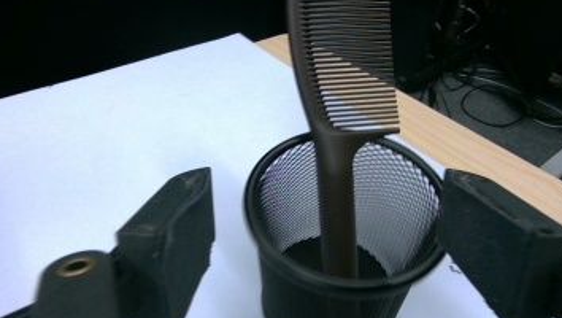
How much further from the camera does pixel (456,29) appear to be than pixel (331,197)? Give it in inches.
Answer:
58.9
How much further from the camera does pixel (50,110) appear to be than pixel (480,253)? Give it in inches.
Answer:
11.4
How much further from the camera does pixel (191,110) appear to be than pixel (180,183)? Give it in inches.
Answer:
11.0
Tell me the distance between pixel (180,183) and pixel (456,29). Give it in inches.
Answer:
72.3
